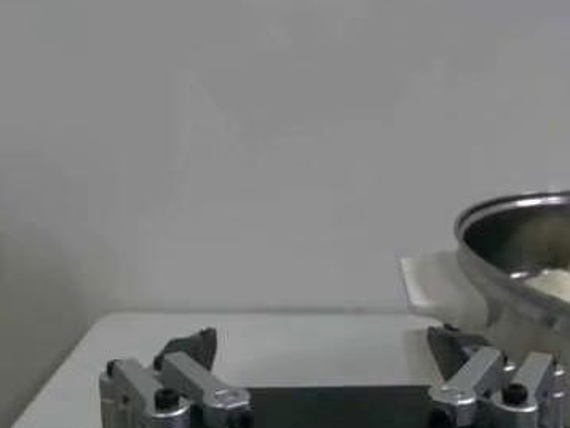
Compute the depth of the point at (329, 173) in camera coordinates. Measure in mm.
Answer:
674 millimetres
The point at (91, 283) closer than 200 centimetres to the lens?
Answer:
yes
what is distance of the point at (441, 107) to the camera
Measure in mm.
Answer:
643 millimetres
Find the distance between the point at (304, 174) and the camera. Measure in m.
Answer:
0.675 metres
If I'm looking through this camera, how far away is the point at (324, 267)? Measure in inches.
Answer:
28.0 inches
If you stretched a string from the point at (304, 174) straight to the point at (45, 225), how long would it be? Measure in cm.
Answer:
35.5 centimetres
